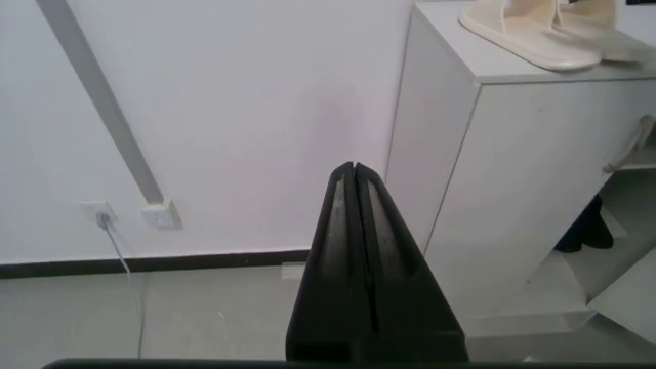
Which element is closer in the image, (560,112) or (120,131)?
(560,112)

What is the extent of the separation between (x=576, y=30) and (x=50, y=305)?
112.7cm

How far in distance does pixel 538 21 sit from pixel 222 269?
0.81 meters

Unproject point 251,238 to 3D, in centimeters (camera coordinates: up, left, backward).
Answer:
(-12.0, 18.1, -80.7)

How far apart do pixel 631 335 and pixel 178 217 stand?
1.10 meters

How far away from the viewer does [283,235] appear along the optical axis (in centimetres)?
80.7

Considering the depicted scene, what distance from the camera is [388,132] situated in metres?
0.62

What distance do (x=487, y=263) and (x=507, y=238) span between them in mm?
70

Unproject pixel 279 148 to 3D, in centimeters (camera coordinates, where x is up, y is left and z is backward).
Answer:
(7.6, 8.9, -62.8)

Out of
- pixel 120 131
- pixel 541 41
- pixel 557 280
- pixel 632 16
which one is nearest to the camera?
pixel 541 41

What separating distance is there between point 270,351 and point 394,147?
1.725 feet

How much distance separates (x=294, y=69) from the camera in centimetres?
52.9

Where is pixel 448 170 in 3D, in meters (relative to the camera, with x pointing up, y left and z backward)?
(0.020, -0.138, -0.377)

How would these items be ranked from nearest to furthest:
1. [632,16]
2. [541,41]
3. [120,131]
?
1. [541,41]
2. [632,16]
3. [120,131]

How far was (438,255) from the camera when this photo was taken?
1.625 ft

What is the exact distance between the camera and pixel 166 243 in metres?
0.80

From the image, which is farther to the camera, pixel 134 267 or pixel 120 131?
pixel 134 267

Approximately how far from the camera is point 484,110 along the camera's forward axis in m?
0.32

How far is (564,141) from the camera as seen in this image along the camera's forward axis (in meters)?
0.36

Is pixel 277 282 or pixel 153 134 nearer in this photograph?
pixel 153 134

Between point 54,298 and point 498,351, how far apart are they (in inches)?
42.24

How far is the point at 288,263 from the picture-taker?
873 millimetres

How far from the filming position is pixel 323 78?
1.778 ft
